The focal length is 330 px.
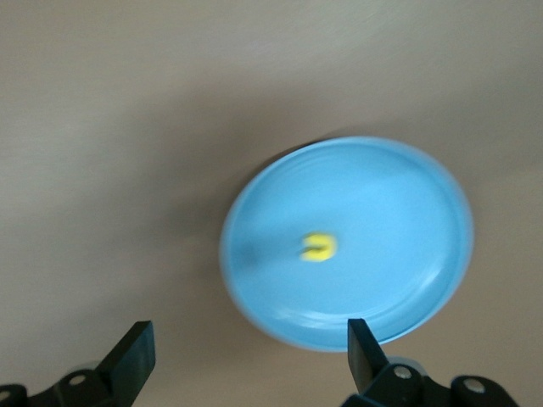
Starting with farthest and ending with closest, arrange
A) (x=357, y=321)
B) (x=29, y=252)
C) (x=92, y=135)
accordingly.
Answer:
(x=29, y=252) > (x=92, y=135) > (x=357, y=321)

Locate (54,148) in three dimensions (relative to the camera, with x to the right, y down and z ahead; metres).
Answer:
(-0.177, -0.045, 0.263)

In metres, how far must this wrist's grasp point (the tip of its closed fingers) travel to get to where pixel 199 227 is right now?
0.14

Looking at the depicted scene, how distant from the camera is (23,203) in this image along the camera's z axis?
0.921 feet

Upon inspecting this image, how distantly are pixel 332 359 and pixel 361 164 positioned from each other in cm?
20.8

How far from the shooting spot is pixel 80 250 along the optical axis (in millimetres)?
296

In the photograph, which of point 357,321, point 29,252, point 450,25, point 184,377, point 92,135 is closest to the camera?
point 357,321

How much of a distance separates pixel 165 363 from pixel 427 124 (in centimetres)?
34.0

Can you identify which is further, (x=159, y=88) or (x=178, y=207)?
(x=178, y=207)

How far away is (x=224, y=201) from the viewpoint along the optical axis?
276mm

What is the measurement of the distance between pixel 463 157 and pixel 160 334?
12.69 inches

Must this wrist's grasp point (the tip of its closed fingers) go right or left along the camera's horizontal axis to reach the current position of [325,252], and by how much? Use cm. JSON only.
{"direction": "right", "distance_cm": 5.5}

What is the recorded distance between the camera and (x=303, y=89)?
24.3cm

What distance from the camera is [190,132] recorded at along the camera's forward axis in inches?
10.08

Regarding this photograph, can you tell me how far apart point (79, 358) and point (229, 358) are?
0.16 meters

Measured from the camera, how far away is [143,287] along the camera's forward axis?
0.31 metres

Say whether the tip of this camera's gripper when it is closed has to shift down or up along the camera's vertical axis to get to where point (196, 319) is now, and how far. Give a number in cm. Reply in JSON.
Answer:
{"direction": "down", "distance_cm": 5.3}

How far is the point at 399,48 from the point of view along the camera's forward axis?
231 mm

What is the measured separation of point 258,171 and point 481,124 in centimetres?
17.6

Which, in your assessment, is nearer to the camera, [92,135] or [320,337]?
[92,135]

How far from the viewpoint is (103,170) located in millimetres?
269

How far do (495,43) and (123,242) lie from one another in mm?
331

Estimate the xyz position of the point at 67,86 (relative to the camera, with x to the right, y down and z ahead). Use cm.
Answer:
(-15.5, -9.0, 24.5)

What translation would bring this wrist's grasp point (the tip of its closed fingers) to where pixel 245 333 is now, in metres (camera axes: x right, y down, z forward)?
(-0.017, 0.069, 0.164)

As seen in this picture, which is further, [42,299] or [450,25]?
[42,299]

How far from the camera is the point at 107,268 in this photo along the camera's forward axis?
0.993ft

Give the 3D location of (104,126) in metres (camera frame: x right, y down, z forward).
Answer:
(-0.132, -0.061, 0.256)
